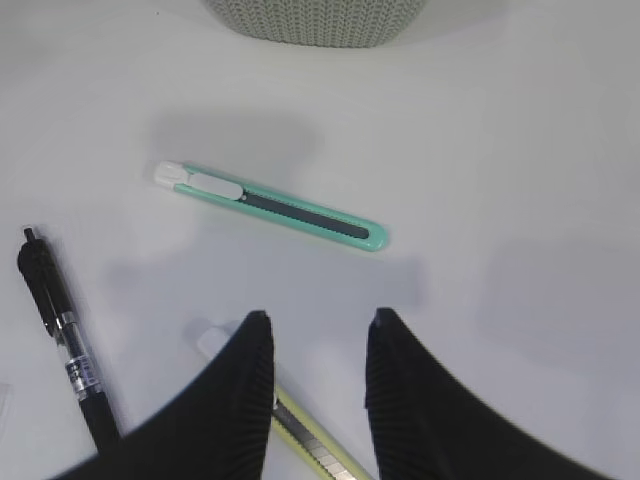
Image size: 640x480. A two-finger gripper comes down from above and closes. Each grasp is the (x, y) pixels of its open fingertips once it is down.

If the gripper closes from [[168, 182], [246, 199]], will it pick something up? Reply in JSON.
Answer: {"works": false, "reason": "too_narrow"}

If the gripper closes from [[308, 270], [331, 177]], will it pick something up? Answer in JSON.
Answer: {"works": true}

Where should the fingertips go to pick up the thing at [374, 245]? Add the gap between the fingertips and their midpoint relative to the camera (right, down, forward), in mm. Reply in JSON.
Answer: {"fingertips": [[259, 239], [282, 176]], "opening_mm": 38, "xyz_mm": [-28, -7, 267]}

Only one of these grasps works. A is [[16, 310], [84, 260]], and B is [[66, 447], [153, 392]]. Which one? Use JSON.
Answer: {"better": "A", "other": "off_balance"}

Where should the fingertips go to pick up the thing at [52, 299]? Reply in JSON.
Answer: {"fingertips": [[32, 348], [101, 313]]}

